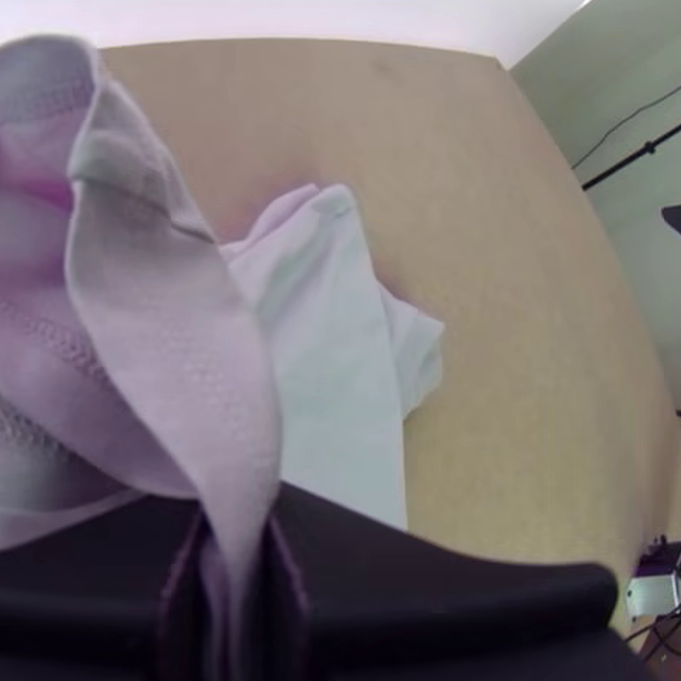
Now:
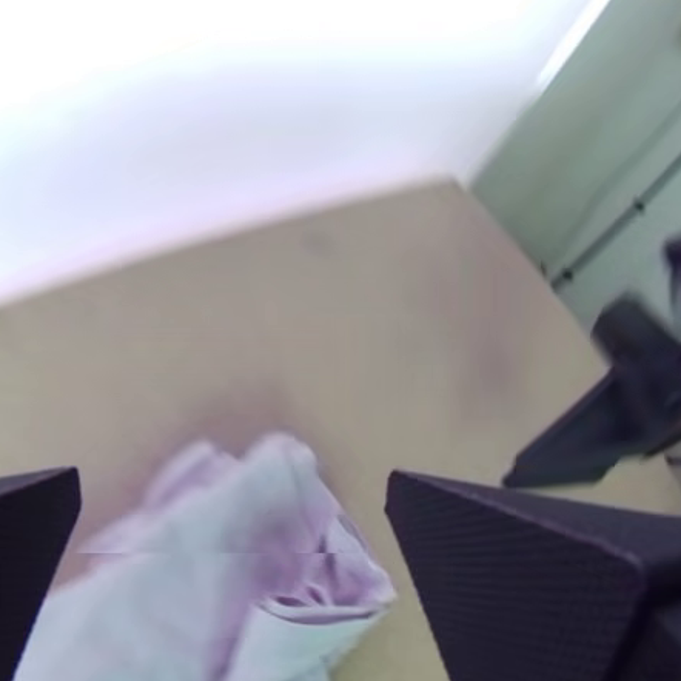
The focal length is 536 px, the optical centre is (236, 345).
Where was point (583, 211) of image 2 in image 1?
[593, 141]
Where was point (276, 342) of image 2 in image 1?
[351, 135]
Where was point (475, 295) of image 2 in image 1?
[511, 155]
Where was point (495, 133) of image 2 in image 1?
[534, 37]
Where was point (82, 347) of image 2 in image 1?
[179, 97]
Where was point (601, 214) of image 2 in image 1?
[610, 148]
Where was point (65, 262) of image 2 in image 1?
[163, 30]
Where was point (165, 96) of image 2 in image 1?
out of view
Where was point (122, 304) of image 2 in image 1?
[217, 71]
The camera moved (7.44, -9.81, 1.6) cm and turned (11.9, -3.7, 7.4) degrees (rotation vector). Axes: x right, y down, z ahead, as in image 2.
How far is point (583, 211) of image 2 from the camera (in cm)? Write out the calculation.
Match in image 1: (593, 141)
Lens distortion: too large to triangulate
Depth ≈ 128.9 cm
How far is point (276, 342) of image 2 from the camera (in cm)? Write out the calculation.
Match in image 1: (351, 135)
Lens distortion: too large to triangulate
Depth ≈ 42.1 cm
